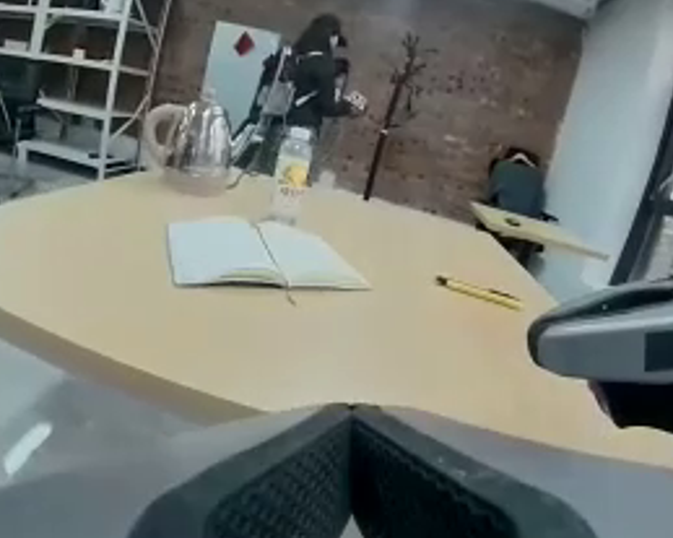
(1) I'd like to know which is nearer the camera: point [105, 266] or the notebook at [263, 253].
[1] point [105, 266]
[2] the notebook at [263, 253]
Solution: 1
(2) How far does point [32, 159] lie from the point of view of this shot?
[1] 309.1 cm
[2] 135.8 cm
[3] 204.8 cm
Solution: 1
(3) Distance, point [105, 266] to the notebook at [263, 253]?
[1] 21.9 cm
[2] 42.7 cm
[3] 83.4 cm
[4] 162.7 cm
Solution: 1
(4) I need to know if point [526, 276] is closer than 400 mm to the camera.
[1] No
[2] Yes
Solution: 1
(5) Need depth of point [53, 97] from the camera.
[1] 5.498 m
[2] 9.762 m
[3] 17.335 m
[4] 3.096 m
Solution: 4
